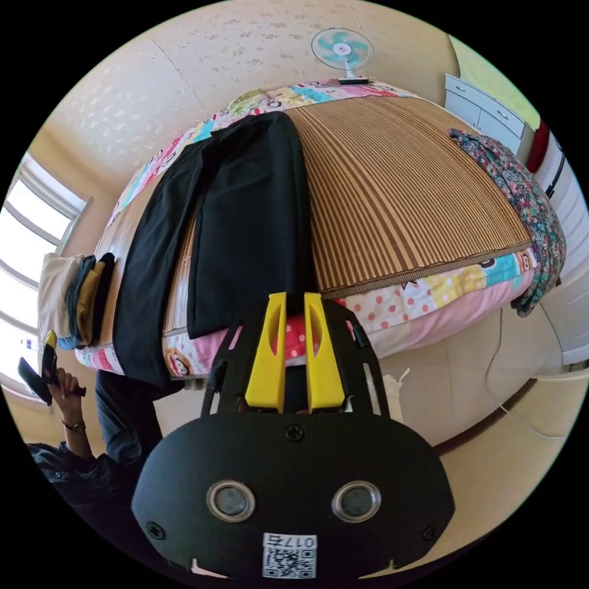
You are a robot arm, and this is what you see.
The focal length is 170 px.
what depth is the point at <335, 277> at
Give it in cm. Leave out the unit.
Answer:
19.7
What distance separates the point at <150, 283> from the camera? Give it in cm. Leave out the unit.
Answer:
29.2
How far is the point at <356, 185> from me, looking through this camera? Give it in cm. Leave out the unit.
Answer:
23.2
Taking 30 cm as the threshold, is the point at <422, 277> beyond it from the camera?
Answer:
Nope
